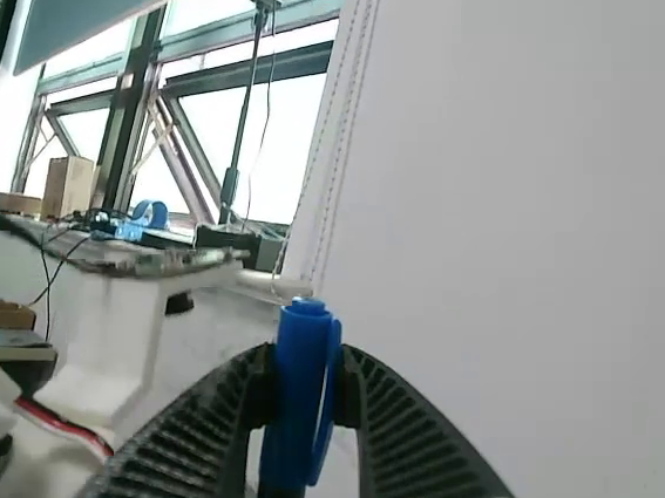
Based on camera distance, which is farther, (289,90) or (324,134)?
(289,90)

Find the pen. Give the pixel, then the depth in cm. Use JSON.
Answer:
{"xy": [304, 403], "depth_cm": 12.4}

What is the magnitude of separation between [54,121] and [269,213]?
123.9 cm

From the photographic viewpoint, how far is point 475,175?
54.1cm

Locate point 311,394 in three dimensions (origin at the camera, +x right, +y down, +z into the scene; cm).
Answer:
(-0.5, 3.4, 12.4)

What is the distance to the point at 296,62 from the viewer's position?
3.466 ft

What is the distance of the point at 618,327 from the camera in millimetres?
436

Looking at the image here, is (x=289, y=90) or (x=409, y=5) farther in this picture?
(x=289, y=90)

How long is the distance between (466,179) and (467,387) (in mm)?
210

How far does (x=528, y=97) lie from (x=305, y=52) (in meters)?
0.629

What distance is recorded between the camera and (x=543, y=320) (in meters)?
0.476

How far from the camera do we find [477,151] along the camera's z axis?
1.784ft

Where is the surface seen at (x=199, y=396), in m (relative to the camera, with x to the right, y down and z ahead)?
(-0.025, 0.028, 0.101)

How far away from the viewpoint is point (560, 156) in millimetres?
489

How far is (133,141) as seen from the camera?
1410 millimetres

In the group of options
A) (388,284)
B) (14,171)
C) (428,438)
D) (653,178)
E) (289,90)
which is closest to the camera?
(428,438)

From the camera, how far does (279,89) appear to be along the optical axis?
107.2cm

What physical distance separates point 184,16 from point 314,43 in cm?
50.1
